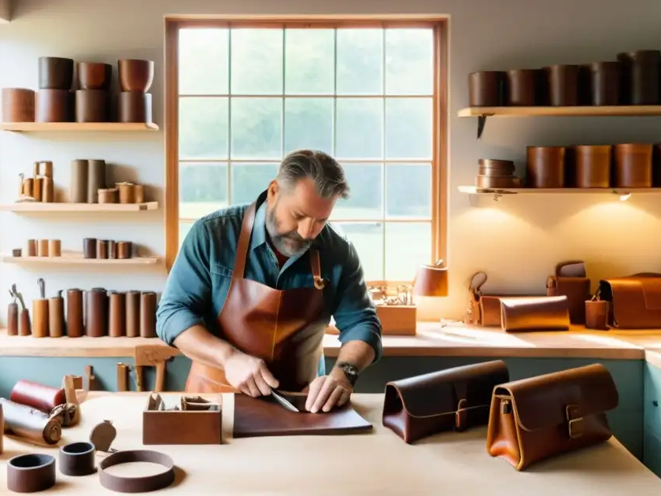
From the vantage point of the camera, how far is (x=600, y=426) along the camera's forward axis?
2477mm

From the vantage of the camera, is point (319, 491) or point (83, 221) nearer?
point (319, 491)

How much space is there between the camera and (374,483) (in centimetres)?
209

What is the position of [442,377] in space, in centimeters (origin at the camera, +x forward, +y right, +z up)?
(253, 34, -39)

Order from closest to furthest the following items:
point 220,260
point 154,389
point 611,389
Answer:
point 611,389 → point 220,260 → point 154,389

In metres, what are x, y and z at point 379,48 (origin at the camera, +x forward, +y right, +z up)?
(4.82, 0.29, 1.16)

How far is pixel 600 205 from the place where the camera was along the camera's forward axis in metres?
4.81

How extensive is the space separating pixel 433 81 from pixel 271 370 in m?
2.39

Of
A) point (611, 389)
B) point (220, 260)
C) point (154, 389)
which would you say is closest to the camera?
point (611, 389)

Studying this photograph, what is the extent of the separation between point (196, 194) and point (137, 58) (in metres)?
0.84

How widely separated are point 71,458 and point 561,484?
4.11 ft

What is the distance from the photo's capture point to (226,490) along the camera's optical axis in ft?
6.68

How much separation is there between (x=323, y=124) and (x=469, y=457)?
9.45 feet

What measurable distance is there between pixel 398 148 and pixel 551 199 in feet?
3.04

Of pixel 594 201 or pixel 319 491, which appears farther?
pixel 594 201

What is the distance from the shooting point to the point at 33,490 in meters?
2.02

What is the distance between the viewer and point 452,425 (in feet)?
8.29

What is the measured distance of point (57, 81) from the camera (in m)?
4.41

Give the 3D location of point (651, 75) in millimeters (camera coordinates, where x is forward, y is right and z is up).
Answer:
(4454, 1714, 924)

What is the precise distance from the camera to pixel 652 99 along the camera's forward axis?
4.46 m

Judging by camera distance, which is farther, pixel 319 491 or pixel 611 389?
pixel 611 389

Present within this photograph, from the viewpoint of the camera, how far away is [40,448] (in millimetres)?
2330

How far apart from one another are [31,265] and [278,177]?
237cm
